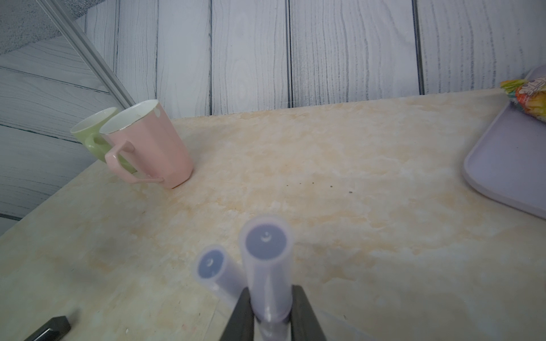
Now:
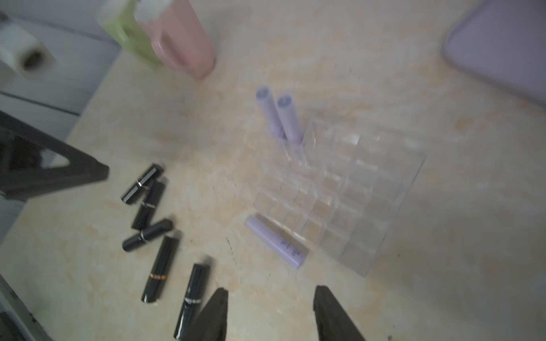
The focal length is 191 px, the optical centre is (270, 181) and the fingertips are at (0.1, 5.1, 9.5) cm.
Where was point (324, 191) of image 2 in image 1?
out of view
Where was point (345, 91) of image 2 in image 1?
[349, 220]
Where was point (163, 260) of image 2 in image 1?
out of view
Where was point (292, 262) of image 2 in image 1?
out of view
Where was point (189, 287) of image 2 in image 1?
out of view
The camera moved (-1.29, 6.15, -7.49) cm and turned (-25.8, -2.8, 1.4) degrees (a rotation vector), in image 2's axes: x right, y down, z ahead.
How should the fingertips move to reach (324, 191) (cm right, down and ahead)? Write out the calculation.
Match in image 1: out of view, so can't triangulate
Estimated depth ≈ 22.9 cm
Right of the camera = (x - centre x) · depth / focal length = (324 - 270) · 22.9 / 191 = 6.5 cm
Down from the camera = (y - centre y) · depth / focal length = (191 - 181) · 22.9 / 191 = 1.2 cm
Offset = (right, down, depth) - fingertips = (6.5, 1.2, 22.9) - (0.1, 5.1, 9.5) = (6.4, -3.9, 13.4) cm
Between the fingers? no
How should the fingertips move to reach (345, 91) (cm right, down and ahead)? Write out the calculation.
Match in image 1: (349, 220)
Lens distortion: small, but non-square pixels can throw off triangulation
Estimated depth ≈ 26.2 cm
Right of the camera ≈ 10.3 cm
Down from the camera ≈ -11.5 cm
Offset = (right, down, depth) - fingertips = (10.3, -11.5, 26.2) - (0.1, 5.1, 9.5) = (10.2, -16.6, 16.7) cm
Between the fingers? no
